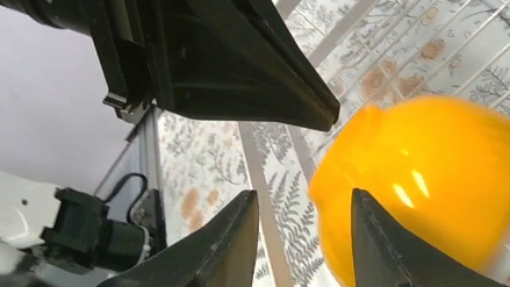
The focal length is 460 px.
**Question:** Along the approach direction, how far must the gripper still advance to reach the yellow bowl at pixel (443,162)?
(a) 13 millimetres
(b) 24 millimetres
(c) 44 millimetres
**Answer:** b

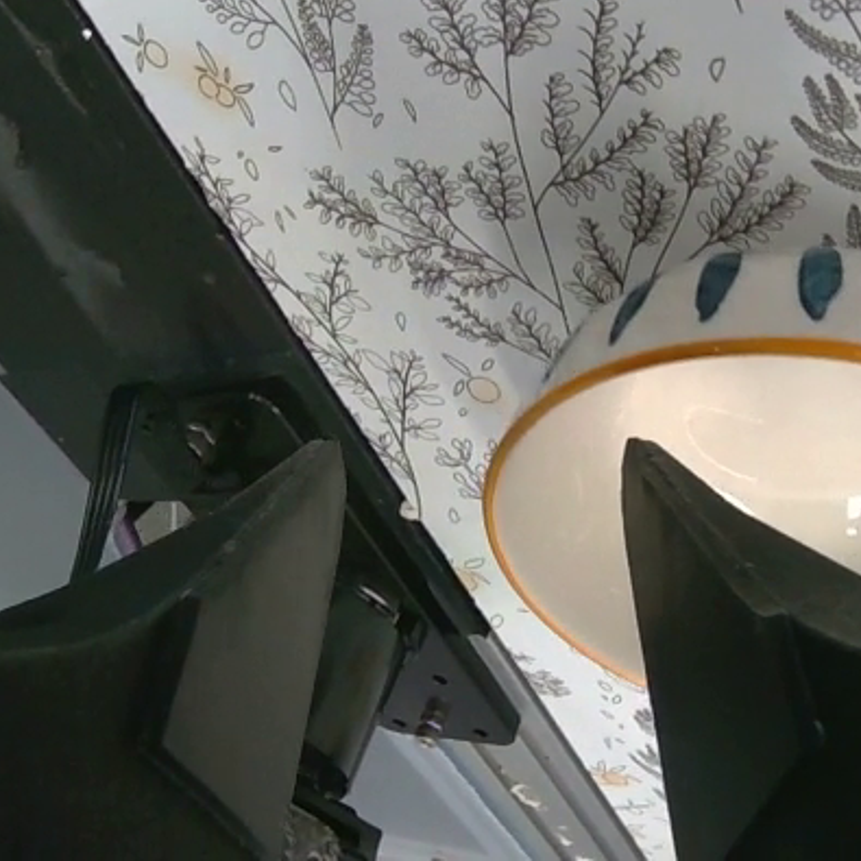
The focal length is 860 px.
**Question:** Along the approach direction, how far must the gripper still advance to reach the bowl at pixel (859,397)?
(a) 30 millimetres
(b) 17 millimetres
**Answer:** a

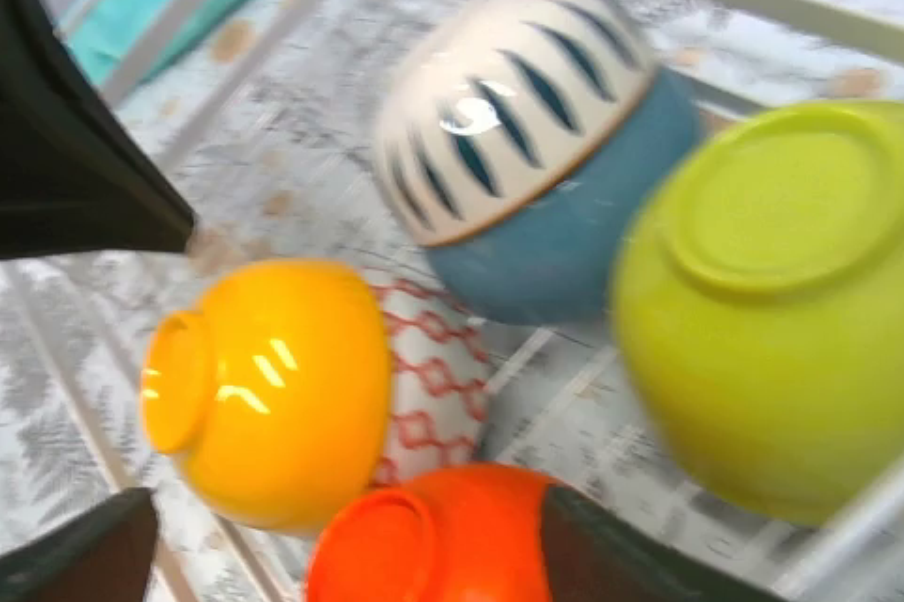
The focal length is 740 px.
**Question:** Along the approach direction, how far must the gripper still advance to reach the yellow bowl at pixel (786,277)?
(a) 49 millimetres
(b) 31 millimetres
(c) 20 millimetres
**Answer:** a

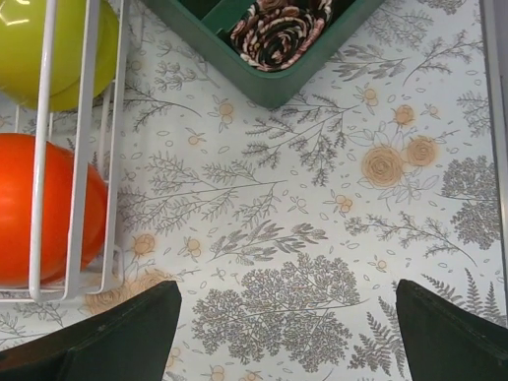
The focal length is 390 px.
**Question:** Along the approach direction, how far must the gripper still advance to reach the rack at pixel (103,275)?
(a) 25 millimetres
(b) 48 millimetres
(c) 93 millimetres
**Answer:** c

